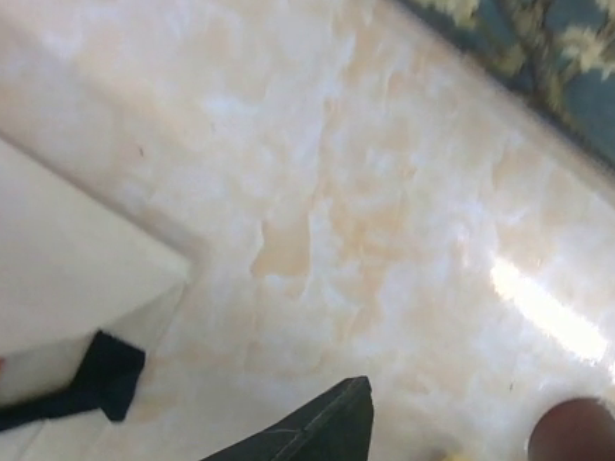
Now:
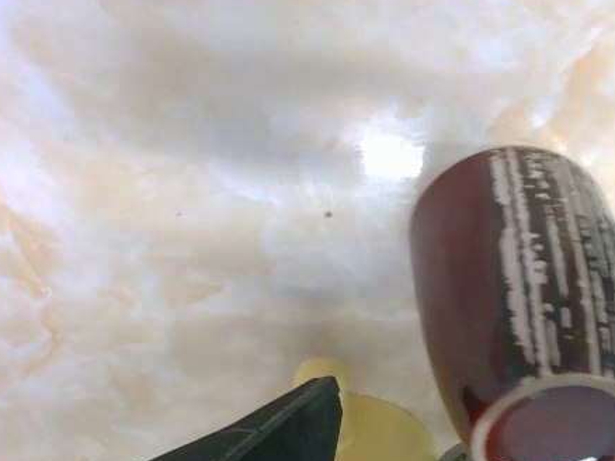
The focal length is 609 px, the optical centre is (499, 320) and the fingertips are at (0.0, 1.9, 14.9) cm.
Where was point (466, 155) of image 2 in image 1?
[591, 395]
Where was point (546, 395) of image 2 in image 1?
out of view
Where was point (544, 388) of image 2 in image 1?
out of view
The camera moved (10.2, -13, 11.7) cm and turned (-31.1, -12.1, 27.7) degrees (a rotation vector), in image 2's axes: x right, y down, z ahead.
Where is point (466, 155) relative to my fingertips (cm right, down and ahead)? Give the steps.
Same point in image 1: (591, 395)
Lens distortion: small
With the camera's turn undone = (591, 395) rotated by (31.1, 12.1, -27.7) degrees = (685, -45)
Parallax in x = 685 − 466 = 219 px
Pixels from centre = 685 − 499 = 186 px
Depth = (focal length × move right − pixels from centre × move ahead) / parallax = (609 × 10.2 − 186 × 11.7) / 219 = (6211.8 − 2176.2) / 219 = 4035.6 / 219 = 18.4 cm
Right of the camera = (x − centre x) × depth / focal length = (466 − 499) × 18.4 / 609 = -1.0 cm
Down from the camera = (y − centre y) × depth / focal length = (155 − 320) × 18.4 / 609 = -5.0 cm
Offset = (right, down, depth) − fingertips = (-1.0, -5.0, 18.4) − (0.0, 1.9, 14.9) = (-1.0, -6.9, 3.5) cm
Would closing now pinch that exact spot? no
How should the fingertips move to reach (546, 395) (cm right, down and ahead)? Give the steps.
Same point in image 1: out of view, so can't triangulate
Depth by eye ≈ 13.1 cm
Right of the camera = (x − centre x) × depth / focal length = (546 − 499) × 13.1 / 609 = 1.0 cm
Down from the camera = (y − centre y) × depth / focal length = (395 − 320) × 13.1 / 609 = 1.6 cm
Offset = (right, down, depth) − fingertips = (1.0, 1.6, 13.1) − (0.0, 1.9, 14.9) = (1.0, -0.3, -1.8) cm
Would closing now pinch that exact spot? maybe
